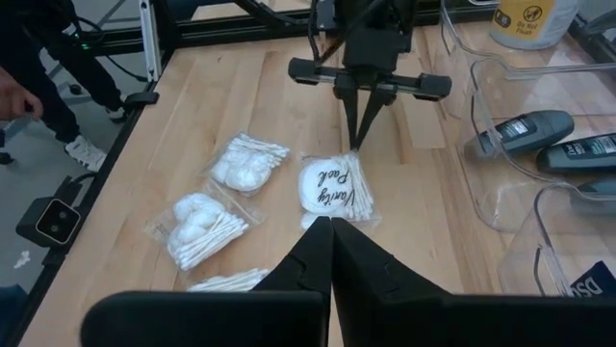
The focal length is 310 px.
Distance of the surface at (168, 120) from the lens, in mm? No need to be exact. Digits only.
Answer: 502
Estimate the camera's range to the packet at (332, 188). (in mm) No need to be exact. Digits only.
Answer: 351
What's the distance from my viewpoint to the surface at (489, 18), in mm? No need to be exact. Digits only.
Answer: 569
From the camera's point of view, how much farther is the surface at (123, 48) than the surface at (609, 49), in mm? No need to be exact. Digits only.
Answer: 196
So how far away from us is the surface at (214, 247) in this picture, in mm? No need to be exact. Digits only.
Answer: 336
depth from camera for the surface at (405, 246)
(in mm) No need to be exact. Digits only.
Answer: 329
